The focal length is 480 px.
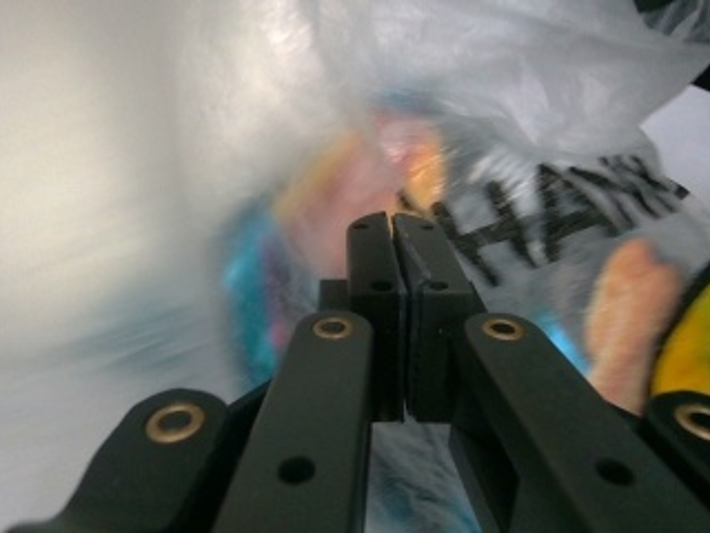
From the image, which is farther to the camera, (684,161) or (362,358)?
(684,161)

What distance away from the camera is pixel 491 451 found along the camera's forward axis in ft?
0.239

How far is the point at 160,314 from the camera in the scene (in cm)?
23.1

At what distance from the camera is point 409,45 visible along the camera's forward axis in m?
0.386

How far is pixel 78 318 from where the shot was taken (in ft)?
0.745

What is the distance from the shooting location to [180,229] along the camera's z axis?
10.16 inches

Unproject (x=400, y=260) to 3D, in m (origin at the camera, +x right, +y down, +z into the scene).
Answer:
(0.009, -0.001, 0.100)

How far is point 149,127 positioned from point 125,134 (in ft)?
0.049

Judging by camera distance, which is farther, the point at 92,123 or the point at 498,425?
the point at 92,123

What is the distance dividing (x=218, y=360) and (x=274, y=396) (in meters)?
0.168

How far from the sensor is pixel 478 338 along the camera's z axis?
0.243ft

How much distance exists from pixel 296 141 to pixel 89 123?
0.164 m

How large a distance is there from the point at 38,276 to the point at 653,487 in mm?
266

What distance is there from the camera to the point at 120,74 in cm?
32.3

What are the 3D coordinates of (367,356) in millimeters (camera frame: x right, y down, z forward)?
(2, 13, 71)

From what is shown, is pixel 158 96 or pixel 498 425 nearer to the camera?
pixel 498 425

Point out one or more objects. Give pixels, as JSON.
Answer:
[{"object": "bag", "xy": [553, 67]}]

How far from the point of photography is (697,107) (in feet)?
1.169
